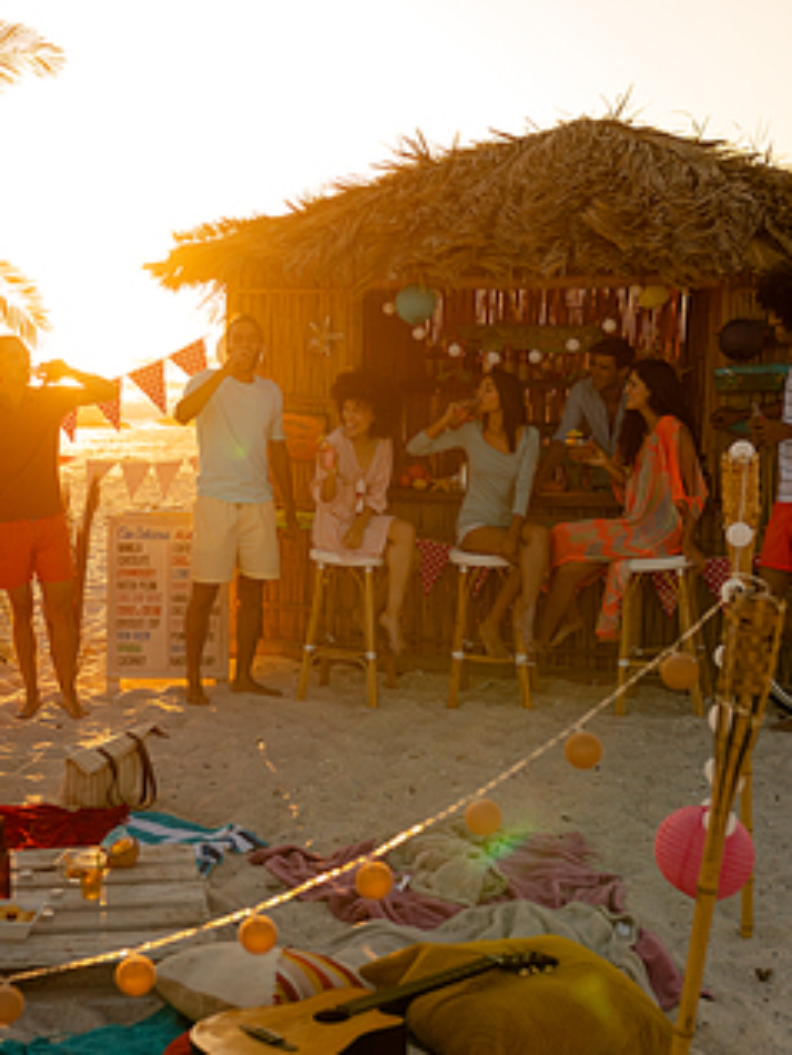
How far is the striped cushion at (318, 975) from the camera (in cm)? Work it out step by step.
Edge pixels: (274, 984), (364, 984)
Physical span: about 24.7 cm
Apparent span = 364 - 274 = 90 px
Focal length: about 1140 px
Distance from the camera = focal length * physical span / apparent span = 1140 * 24.7 / 90 = 312.9 cm
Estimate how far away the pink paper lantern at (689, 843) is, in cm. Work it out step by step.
Edge pixels: (653, 852), (755, 852)
Physical span: about 25.9 cm
Apparent span = 755 - 653 = 102 px
Distance from the camera = focal length * physical span / apparent span = 1140 * 25.9 / 102 = 289.5 cm
